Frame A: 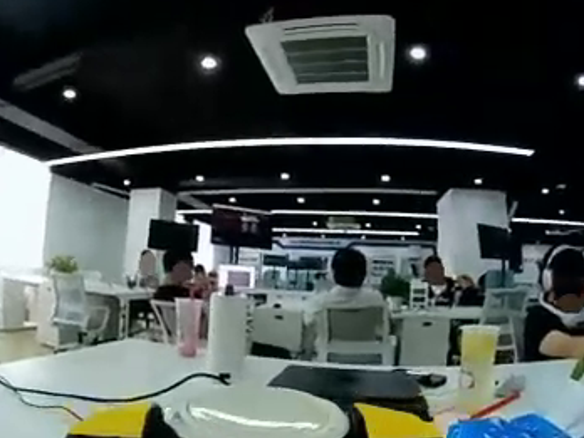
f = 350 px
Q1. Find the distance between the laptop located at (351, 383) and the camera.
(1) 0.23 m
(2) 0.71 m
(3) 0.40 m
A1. (2)

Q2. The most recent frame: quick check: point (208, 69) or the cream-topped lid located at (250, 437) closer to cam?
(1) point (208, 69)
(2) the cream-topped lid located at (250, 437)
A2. (2)

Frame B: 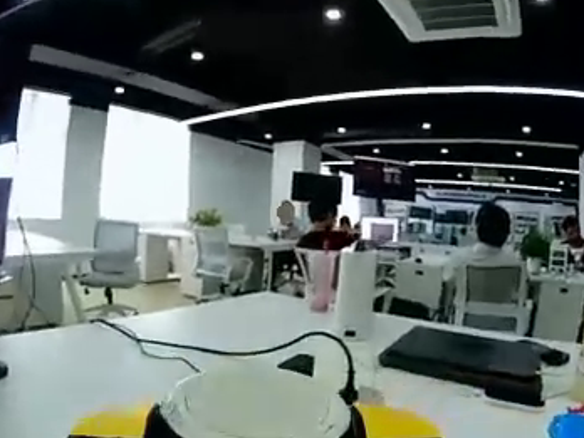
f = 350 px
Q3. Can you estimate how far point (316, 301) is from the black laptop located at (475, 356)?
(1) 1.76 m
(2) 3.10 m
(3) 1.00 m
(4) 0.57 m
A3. (4)

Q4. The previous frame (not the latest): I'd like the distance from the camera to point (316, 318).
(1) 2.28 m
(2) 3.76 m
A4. (1)

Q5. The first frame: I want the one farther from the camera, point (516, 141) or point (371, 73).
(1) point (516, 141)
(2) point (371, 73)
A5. (1)

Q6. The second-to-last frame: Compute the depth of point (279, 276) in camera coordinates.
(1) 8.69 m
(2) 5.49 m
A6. (2)

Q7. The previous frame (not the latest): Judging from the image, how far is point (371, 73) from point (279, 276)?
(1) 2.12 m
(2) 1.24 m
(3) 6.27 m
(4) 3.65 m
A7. (4)

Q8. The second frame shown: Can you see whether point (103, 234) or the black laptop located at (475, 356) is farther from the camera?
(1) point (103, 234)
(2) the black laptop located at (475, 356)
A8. (1)

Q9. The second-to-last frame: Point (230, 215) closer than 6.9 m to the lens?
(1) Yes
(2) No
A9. (1)

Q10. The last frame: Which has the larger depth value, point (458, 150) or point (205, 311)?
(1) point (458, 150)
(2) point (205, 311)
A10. (1)

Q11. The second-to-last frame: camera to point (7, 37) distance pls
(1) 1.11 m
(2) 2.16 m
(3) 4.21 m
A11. (2)

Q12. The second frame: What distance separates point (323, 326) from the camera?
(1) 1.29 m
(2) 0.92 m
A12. (2)

